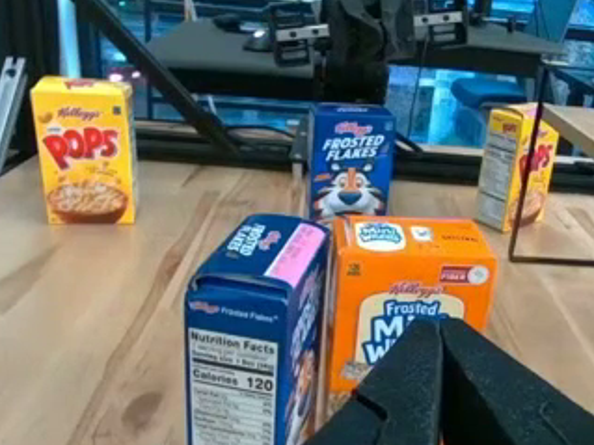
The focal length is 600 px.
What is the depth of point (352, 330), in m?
0.284
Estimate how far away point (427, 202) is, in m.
0.700
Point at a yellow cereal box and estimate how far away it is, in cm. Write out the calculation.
Position in the image: (82, 107)
Opposite edges: (80, 80), (91, 223)
Size in pixels = sqrt((91 - 80)^2 + (223 - 80)^2) = 143 px
Physical size ≈ 12.5 cm
Distance = focal length * physical size / size in pixels = 600 * 12.5 / 143 = 52.4 cm
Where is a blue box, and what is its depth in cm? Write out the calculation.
Position in the image: (351, 129)
Opposite edges: (310, 161), (391, 161)
Size in pixels = 391 - 310 = 81 px
Physical size ≈ 7.4 cm
Distance = focal length * physical size / size in pixels = 600 * 7.4 / 81 = 54.8 cm
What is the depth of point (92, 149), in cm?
51.6
